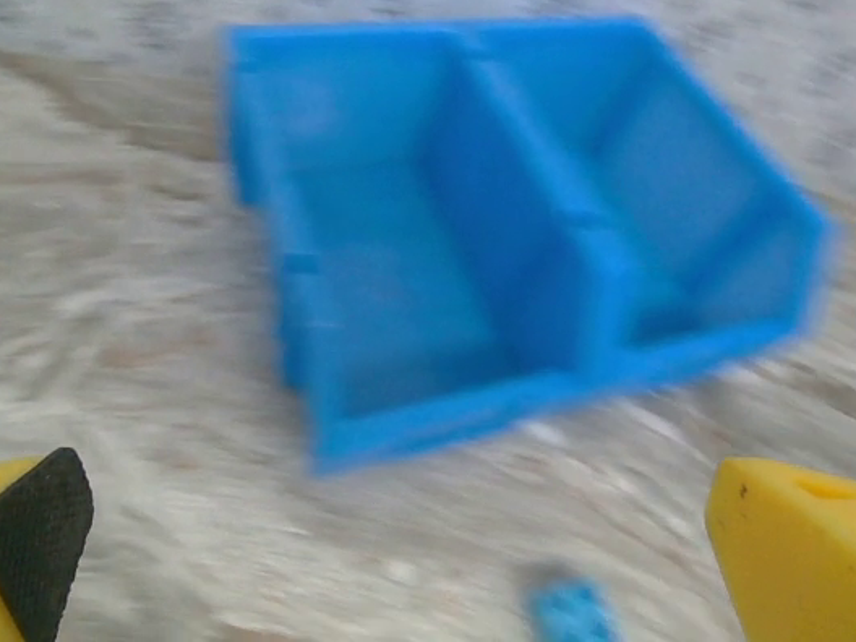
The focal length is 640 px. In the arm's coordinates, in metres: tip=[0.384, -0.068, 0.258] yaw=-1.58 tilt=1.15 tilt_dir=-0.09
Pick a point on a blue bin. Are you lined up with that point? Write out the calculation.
Blue bin: pixel (407, 423)
Spot straight below the gripper: below the picture
Error right in the picture ≈ 0.043 m
Error up in the picture ≈ 0.097 m
Picture right, in the arm's axes = (cos(yaw), sin(yaw)) = (cos(-1.58), sin(-1.58)) = (-0.009, -1.000)
Picture up, in the arm's axes = (-sin(yaw), cos(yaw)) = (1.000, -0.009)
Move = error right × picture right + error up × picture up = 0.043 × (-0.009, -1.000) + 0.097 × (1.000, -0.009) = (0.097, -0.044) m
Goal = tip + move = (0.384, -0.068) + (0.097, -0.044) = (0.481, -0.112) m
Length of the move = √(0.097² + (-0.044)²) = 0.107 m
Lined up (within 0.02 m)? 0.107 ≥ 0.02, so no
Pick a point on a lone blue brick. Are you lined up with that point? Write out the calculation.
Lone blue brick: pixel (569, 613)
Spot straight below the gripper: below the picture
Error right in the picture ≈ 0.130 m
Error up in the picture ≈ 0.029 m
Picture right, in the arm's axes = (cos(yaw), sin(yaw)) = (cos(-1.58), sin(-1.58)) = (-0.009, -1.000)
Picture up, in the arm's axes = (-sin(yaw), cos(yaw)) = (1.000, -0.009)
Move = error right × picture right + error up × picture up = 0.130 × (-0.009, -1.000) + 0.029 × (1.000, -0.009) = (0.028, -0.130) m
Goal = tip + move = (0.384, -0.068) + (0.028, -0.130) = (0.412, -0.198) m
Length of the move = √(0.028² + (-0.130)²) = 0.133 m
Lined up (within 0.02 m)? 0.133 ≥ 0.02, so no
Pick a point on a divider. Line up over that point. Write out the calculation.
Divider: pixel (537, 237)
Spot straight below the gripper: below the picture
Error right in the picture ≈ 0.108 m
Error up in the picture ≈ 0.195 m
Picture right, in the arm's axes = (cos(yaw), sin(yaw)) = (cos(-1.58), sin(-1.58)) = (-0.009, -1.000)
Picture up, in the arm's axes = (-sin(yaw), cos(yaw)) = (1.000, -0.009)
Move = error right × picture right + error up × picture up = 0.108 × (-0.009, -1.000) + 0.195 × (1.000, -0.009) = (0.194, -0.110) m
Goal = tip + move = (0.384, -0.068) + (0.194, -0.110) = (0.578, -0.178) m
Length of the move = √(0.194² + (-0.110)²) = 0.223 m
Already lined up (within 0.02 m)? 0.223 ≥ 0.02, so no
